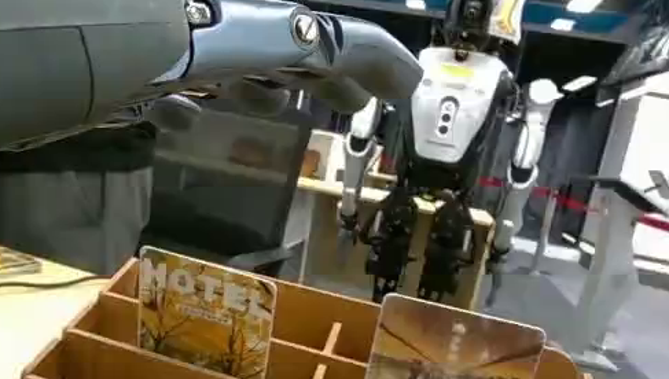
Estimate depth: the spot at pixel (399,268). Answer in meters. Digits only.
=> 2.2
What depth would a depth sensor at the camera report for the spot at pixel (437,67)? Answer in meters. Digits only.
=> 2.1
Say which is nearer to the lens: the spot at pixel (265,367) or the spot at pixel (432,186).
=> spot at pixel (265,367)
The spot at pixel (423,111) — depth? Answer in meters. Digits only.
=> 2.1
Range to the spot at pixel (172,313)? Answer in meters. Digits only.
=> 0.2
